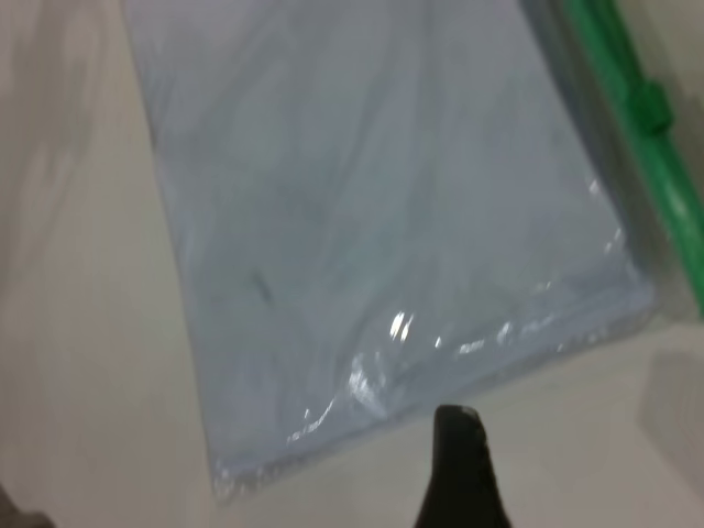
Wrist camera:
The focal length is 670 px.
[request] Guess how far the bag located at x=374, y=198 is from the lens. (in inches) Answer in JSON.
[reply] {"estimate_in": 9.5}
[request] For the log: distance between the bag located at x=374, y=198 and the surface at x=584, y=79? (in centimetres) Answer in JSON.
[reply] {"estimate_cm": 8.2}
